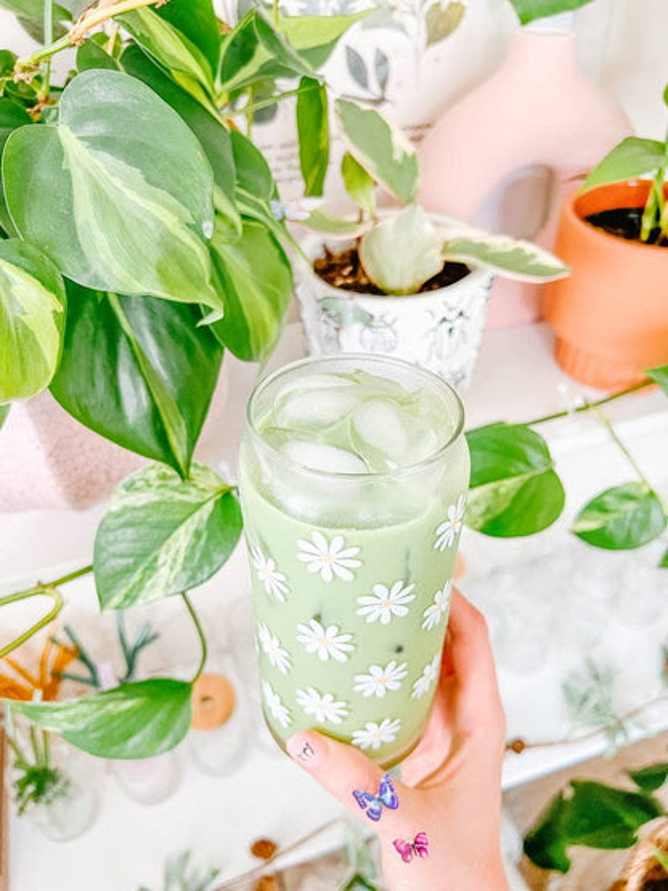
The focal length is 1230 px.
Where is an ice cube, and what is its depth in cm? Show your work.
Location: (315, 406)
Opposite edges: (273, 416), (358, 398)
Size in pixels = √((358 − 273)² + (416 − 398)²) = 87 px
True size ≈ 3.3 cm
Depth = focal length × true size / size in pixels = 1230 × 3.3 / 87 = 46.7 cm
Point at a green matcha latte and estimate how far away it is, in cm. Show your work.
Location: (352, 545)
Opposite edges: (349, 740), (355, 355)
Size in pixels = √((355 − 349)² + (740 − 355)²) = 385 px
True size ≈ 14.3 cm
Depth = focal length × true size / size in pixels = 1230 × 14.3 / 385 = 45.7 cm
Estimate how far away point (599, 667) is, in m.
0.664
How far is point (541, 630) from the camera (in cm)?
67.4
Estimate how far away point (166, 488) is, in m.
0.498
